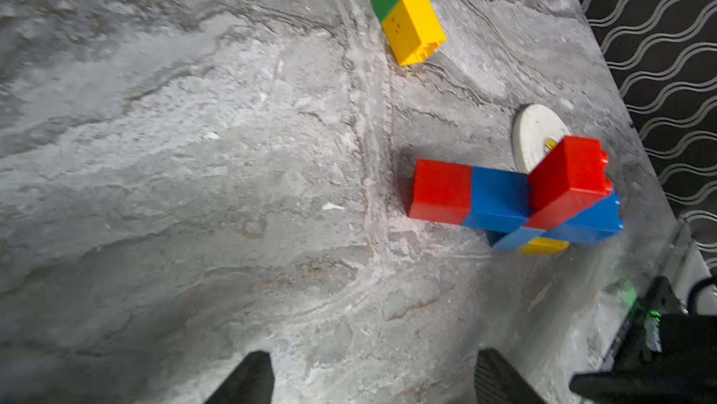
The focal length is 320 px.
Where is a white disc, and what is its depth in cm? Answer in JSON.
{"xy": [539, 129], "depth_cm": 36.1}
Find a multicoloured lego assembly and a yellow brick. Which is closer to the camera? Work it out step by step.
Multicoloured lego assembly: pixel (552, 207), depth: about 19.0 cm
Yellow brick: pixel (411, 25), depth: about 25.5 cm
Depths: 19.0 < 25.5
Answer: multicoloured lego assembly
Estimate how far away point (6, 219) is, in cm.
13.1
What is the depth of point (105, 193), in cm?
15.0
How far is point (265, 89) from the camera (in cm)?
20.6
